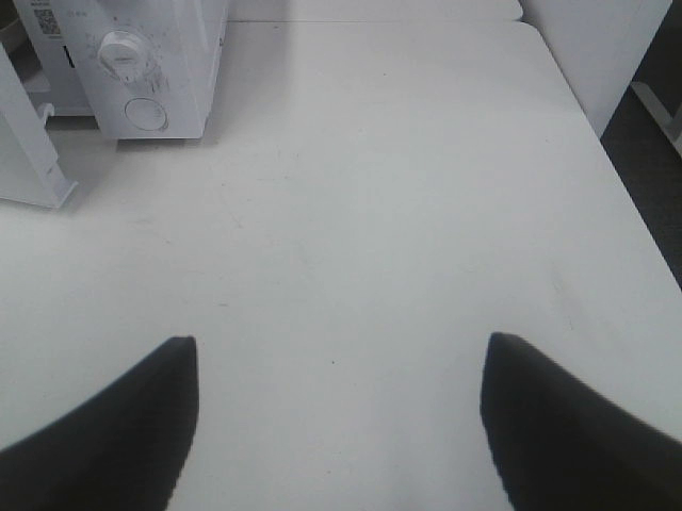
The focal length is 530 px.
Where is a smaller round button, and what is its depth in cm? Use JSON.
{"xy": [145, 112], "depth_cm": 48.1}
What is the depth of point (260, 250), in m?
0.444
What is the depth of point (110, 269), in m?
0.429
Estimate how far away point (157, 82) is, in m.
0.458
